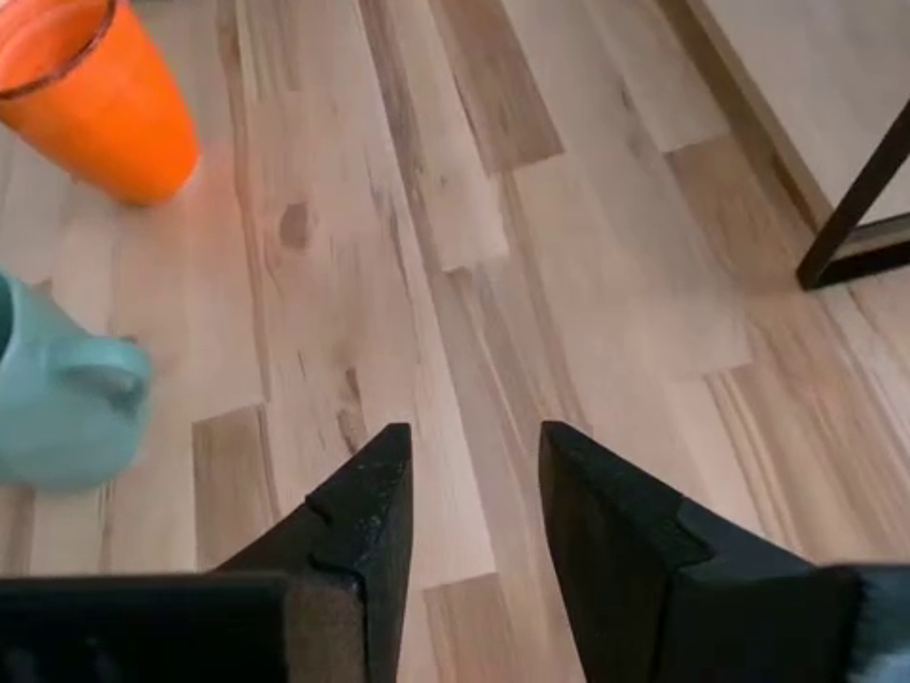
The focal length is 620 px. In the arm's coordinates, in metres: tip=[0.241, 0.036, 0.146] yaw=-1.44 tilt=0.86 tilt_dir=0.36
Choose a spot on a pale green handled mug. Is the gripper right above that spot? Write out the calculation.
Pale green handled mug: pixel (52, 391)
Going straight down, the gripper lands at: (546, 565)
Gap right in the image ≈ -0.182 m
Gap up in the image ≈ 0.058 m
Image right, in the arm's axes = (cos(yaw), sin(yaw)) = (cos(-1.44), sin(-1.44)) = (0.130, -0.991)
Image up, in the arm's axes = (-sin(yaw), cos(yaw)) = (0.991, 0.130)
Move = gap right · image right + gap up · image up = -0.182 · (0.130, -0.991) + 0.058 · (0.991, 0.130) = (0.034, 0.188) m
Target = tip + move = (0.241, 0.036) + (0.034, 0.188) = (0.275, 0.224) m
Distance to move = √(0.034² + 0.188²) = 0.191 m
Lined up (within 0.02 m)? 0.191 ≥ 0.02, so no
